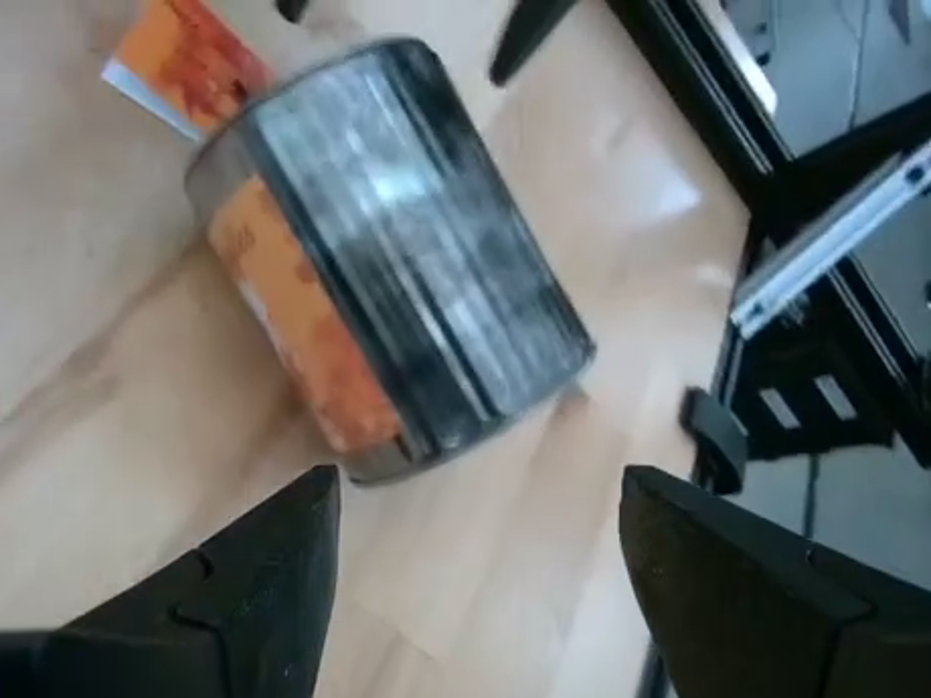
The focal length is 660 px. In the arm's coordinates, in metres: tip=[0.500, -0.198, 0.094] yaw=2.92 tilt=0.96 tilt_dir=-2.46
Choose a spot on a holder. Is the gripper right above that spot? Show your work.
Holder: at (389, 243)
Where the gripper would land: (228, 532)
Error right in the image: about 0.001 m
Error up in the image: about 0.057 m
Image right, in the arm's axes = (cos(yaw), sin(yaw)) = (cos(2.92), sin(2.92)) = (-0.976, 0.220)
Image up, in the arm's axes = (-sin(yaw), cos(yaw)) = (-0.220, -0.976)
Move = error right * image right + error up * image up = 0.001 * (-0.976, 0.220) + 0.057 * (-0.220, -0.976) = (-0.014, -0.055) m
New position = tip + move = (0.500, -0.198) + (-0.014, -0.055) = (0.486, -0.253) m
Length of the move = sqrt((-0.014)^2 + (-0.055)^2) = 0.057 m
Lined up (within 0.02 m)? 0.057 >= 0.02, so no
